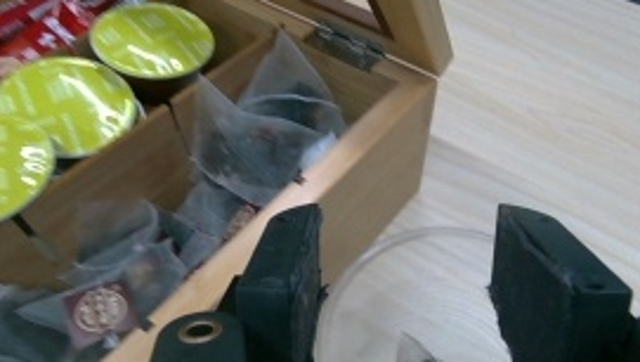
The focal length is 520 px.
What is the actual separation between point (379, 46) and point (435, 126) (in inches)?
3.82

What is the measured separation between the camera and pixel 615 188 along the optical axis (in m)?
0.274

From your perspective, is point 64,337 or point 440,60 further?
point 440,60

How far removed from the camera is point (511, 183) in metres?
0.279

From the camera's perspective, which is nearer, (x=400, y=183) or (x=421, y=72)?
(x=421, y=72)

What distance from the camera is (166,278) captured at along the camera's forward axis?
18.4 cm

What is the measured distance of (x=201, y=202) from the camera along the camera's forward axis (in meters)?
0.217

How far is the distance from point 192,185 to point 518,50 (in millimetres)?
253

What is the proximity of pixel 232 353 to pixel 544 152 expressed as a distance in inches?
10.74

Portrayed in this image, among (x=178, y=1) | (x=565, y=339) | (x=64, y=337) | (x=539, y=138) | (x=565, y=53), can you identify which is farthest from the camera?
(x=565, y=53)

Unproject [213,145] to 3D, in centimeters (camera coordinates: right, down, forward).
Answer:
(-4.1, -1.4, 20.7)

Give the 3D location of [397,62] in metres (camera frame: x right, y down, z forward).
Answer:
(0.035, -0.052, 0.228)

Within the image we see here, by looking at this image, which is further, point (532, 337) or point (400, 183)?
point (400, 183)

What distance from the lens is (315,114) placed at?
9.02 inches

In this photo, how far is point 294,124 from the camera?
219 millimetres

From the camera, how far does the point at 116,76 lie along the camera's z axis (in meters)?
0.241

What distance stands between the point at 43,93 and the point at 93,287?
0.323ft

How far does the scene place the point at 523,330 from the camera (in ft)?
0.268

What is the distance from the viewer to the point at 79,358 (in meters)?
0.166

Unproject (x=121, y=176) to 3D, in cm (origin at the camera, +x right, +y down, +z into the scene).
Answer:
(-7.8, -0.2, 21.1)

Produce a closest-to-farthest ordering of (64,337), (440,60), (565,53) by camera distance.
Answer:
(64,337)
(440,60)
(565,53)

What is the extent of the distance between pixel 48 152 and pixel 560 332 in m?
0.187
